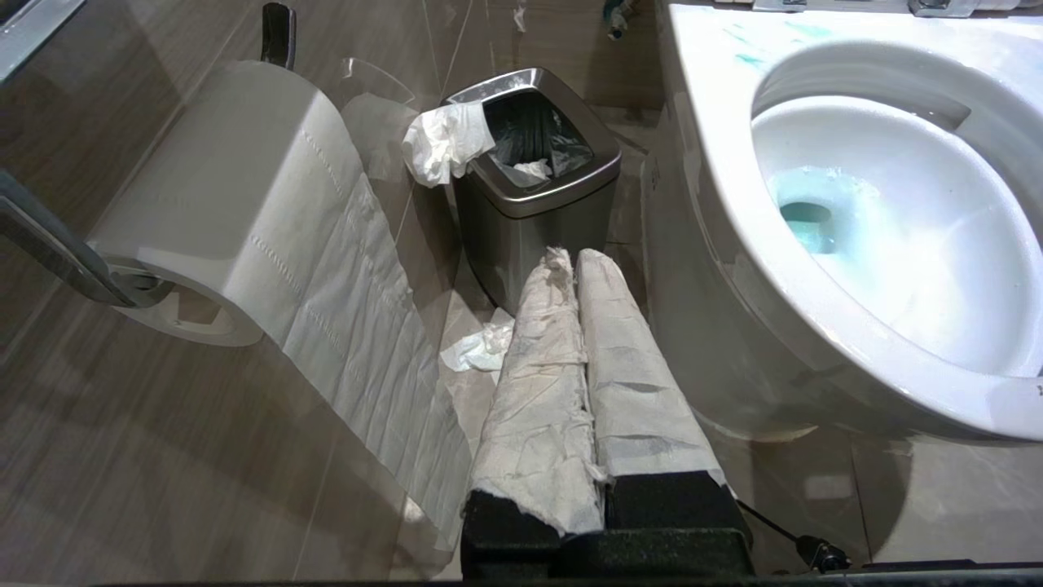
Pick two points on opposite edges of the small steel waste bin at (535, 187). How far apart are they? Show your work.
Real span ~ 21.7 cm
Edges: (456, 203), (618, 172)
Span in pixels = sqrt((618 - 456)**2 + (203 - 172)**2) = 165 px
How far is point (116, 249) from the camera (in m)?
0.17
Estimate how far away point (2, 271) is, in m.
0.19
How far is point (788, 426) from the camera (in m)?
0.63
